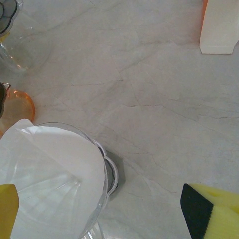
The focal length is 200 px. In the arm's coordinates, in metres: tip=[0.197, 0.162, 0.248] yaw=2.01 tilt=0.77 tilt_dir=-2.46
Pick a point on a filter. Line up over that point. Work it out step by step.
Filter: pixel (46, 169)
Going straight down, the gripper lands at: (133, 182)
Error right in the picture ~ -0.080 m
Error up in the picture ~ 0.015 m
Picture right, in the arm's axes = (cos(yaw), sin(yaw)) = (cos(2.01), sin(2.01)) = (-0.425, 0.905)
Picture up, in the arm's axes = (-sin(yaw), cos(yaw)) = (-0.905, -0.425)
Move = error right * picture right + error up * picture up = -0.080 * (-0.425, 0.905) + 0.015 * (-0.905, -0.425) = (0.020, -0.079) m
New position = tip + move = (0.197, 0.162) + (0.020, -0.079) = (0.217, 0.083) m
Distance to move = sqrt(0.020**2 + (-0.079)**2) = 0.081 m
Lined up to begin with (within 0.02 m)? 0.081 >= 0.02, so no
